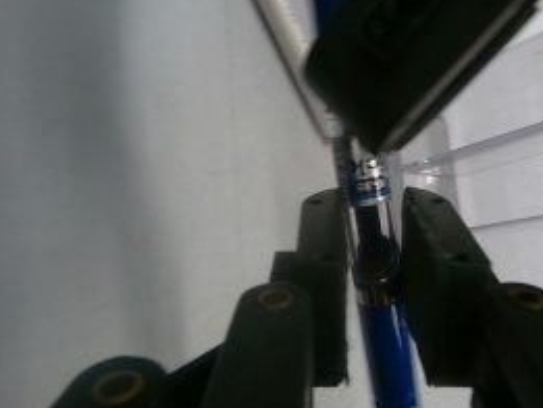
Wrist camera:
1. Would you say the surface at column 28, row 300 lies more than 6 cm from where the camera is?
yes
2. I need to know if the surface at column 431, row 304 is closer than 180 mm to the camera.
yes
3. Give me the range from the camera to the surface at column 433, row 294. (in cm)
It's 7.2 cm away.
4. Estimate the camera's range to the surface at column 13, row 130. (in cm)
About 15.5 cm.
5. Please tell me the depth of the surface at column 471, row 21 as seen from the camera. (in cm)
It's roughly 6.8 cm from the lens.
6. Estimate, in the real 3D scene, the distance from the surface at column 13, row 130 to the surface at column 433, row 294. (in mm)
Best guess: 141 mm.
